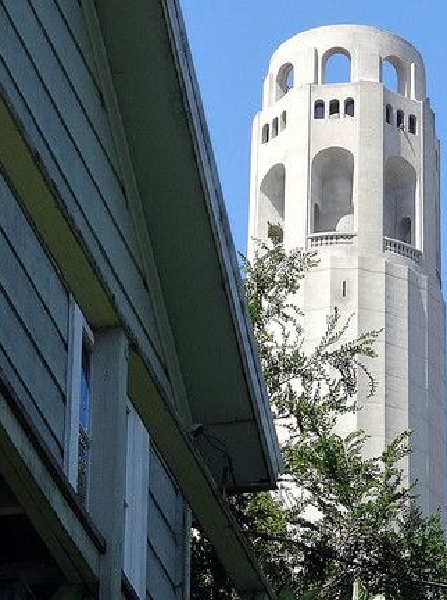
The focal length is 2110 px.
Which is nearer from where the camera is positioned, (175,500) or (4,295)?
(4,295)

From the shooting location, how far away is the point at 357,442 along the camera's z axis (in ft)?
76.8

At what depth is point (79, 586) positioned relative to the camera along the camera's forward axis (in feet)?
26.5

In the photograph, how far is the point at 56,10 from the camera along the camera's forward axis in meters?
12.1

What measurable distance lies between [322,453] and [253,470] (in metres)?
6.52

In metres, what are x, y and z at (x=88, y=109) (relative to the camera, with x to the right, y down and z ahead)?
(-0.79, -1.11, 12.48)

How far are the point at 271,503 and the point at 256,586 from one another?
32.6ft

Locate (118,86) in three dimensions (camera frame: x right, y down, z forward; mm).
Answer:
(-640, -1299, 13099)

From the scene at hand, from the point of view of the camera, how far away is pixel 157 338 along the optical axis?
1331cm

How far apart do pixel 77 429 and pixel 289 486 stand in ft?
37.1

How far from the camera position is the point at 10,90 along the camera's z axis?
10.7 m

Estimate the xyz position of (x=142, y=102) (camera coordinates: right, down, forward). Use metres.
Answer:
(-0.50, -1.21, 13.14)

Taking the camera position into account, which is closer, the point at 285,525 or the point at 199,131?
the point at 199,131

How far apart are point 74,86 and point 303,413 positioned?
36.1 ft

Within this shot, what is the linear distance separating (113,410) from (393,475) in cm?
1352

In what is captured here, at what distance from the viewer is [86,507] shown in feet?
28.8

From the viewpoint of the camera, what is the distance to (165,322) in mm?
13603

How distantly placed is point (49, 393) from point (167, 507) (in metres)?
2.59

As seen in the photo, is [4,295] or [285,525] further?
[285,525]

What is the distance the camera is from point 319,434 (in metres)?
22.2

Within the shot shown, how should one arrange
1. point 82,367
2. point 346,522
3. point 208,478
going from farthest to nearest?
point 346,522, point 82,367, point 208,478

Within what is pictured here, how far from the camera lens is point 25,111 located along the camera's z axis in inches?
432

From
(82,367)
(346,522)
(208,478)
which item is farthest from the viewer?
(346,522)
